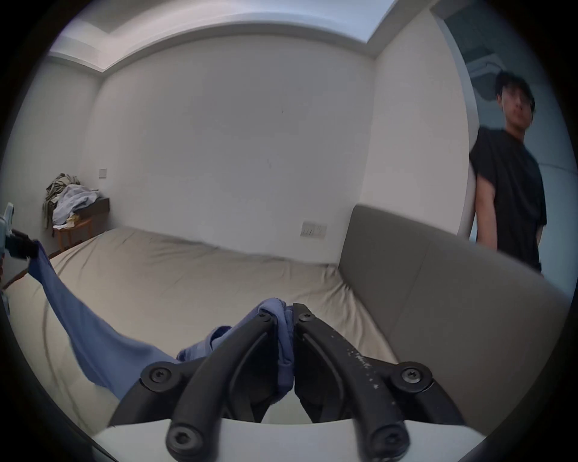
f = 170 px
Q1. The point at [334, 182] is how far from the camera (inches)? A rough figure will do. Digits only.
A1. 45

Q2. Which lies at a shorter distance from the camera: the point at [263, 114] or the point at [183, 333]?
A2. point at [183, 333]

Q3. How much distance separates the camera from the point at [320, 101] (inches)? A rough figure will do. Digits only.
A3. 39

Q4. Compute the depth of the point at [349, 183] in camera coordinates. In inches, please. A rough figure will do. Digits only.
A4. 45

Q5. If I'm looking through this camera, how far away is the point at [232, 100] (inches)? A rough figure will do. Digits only.
A5. 38

Q6. how far is the point at [204, 150] from the point at [183, 333] in real life
In inches, please. A rough figure will do. Digits only.
A6. 45

